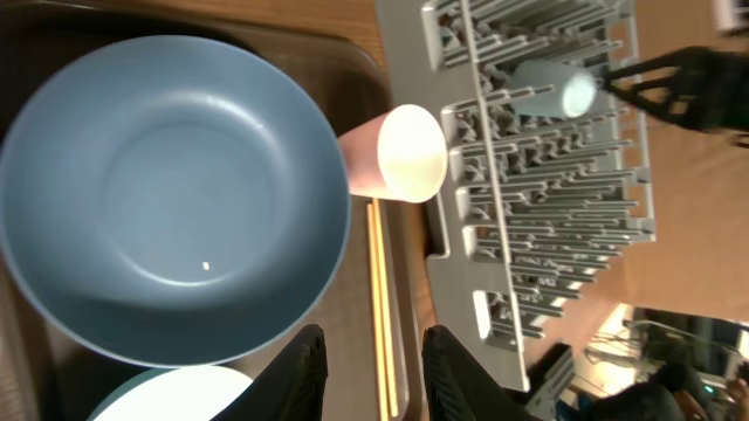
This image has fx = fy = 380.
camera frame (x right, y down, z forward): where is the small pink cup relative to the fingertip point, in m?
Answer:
[0.015, -0.086, 0.223]
